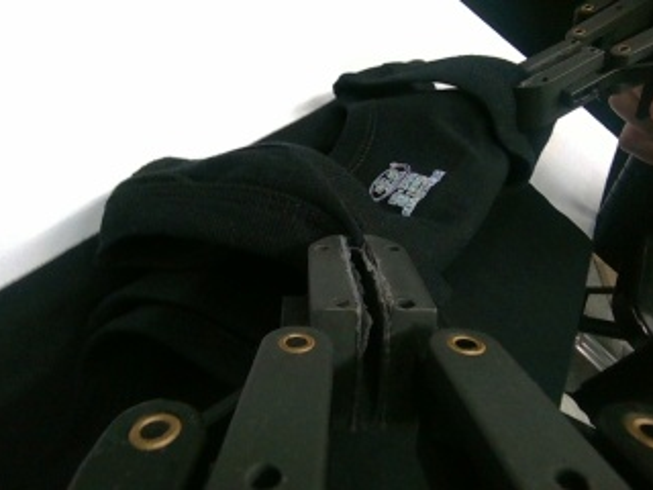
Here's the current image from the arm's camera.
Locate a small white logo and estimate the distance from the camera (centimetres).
(407,188), 18.2 cm
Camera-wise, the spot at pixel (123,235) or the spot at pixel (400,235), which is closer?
The spot at pixel (123,235)
